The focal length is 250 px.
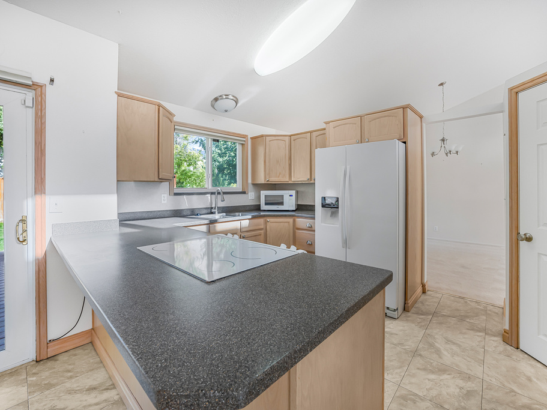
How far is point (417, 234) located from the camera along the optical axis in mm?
2783

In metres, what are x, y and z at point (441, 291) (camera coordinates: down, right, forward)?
(1.05, 2.04, 3.02)

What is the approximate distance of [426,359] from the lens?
181 cm

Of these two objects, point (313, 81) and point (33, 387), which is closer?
point (33, 387)

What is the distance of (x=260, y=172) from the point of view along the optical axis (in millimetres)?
4012

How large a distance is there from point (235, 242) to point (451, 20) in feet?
8.72

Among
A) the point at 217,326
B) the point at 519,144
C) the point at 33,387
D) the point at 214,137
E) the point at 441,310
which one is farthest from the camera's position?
the point at 214,137

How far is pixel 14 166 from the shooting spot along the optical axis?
66.0 inches

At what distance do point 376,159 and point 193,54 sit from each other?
204cm

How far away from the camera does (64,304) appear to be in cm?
189

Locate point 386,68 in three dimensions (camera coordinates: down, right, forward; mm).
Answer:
(-1523, 1263, 2775)

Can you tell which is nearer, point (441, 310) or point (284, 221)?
point (441, 310)

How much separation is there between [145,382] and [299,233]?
3.14 metres

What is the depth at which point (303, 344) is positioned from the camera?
0.50 meters

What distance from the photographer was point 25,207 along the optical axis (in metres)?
1.73

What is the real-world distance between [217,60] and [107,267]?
2258 millimetres

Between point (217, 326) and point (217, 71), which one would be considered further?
point (217, 71)

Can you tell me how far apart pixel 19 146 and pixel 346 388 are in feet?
7.82

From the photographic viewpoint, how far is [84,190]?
6.39 ft

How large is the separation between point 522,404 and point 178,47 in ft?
11.5

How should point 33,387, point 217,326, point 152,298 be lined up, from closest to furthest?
point 217,326
point 152,298
point 33,387

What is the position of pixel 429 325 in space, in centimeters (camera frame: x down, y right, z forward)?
(110, 143, 227)

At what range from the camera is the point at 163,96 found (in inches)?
117
